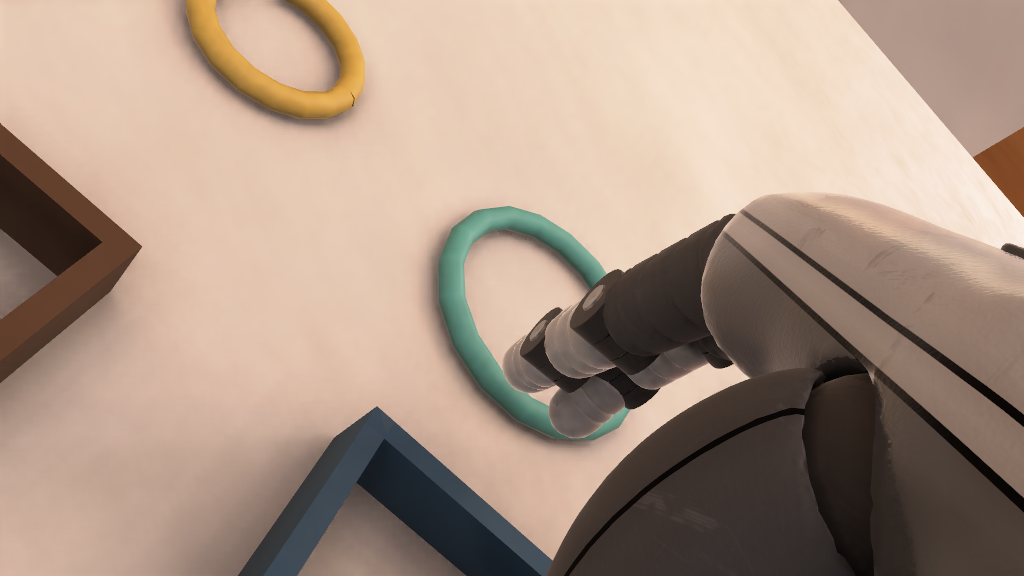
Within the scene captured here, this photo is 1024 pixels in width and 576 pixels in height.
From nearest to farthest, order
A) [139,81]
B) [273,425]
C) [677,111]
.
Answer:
[273,425] → [139,81] → [677,111]

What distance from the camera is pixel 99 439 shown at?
19.0cm

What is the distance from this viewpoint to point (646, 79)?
46.7cm

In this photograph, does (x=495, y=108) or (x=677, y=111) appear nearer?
(x=495, y=108)

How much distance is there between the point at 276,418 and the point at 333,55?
0.474 feet

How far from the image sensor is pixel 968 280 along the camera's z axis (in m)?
0.082

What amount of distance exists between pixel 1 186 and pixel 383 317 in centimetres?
10.7

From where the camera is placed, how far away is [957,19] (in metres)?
1.299

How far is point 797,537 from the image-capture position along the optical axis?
7.8 centimetres

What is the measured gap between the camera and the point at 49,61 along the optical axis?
9.04 inches

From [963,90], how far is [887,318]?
1.469 metres

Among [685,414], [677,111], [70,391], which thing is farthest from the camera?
[677,111]

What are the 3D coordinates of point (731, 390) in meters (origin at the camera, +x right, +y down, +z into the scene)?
(0.023, 0.011, 0.091)

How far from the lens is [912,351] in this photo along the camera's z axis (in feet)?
0.256

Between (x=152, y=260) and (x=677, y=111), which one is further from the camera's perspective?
(x=677, y=111)

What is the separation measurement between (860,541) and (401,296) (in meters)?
0.205

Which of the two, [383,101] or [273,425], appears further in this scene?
[383,101]

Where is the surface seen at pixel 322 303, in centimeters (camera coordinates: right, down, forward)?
(-5.5, 0.4, 24.9)

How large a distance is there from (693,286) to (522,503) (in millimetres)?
136

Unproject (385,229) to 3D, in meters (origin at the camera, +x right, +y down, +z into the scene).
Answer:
(-0.041, -0.019, 0.281)

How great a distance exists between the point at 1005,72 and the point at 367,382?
1.384 meters

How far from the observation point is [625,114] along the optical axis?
16.97 inches

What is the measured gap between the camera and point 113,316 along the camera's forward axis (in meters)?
0.206
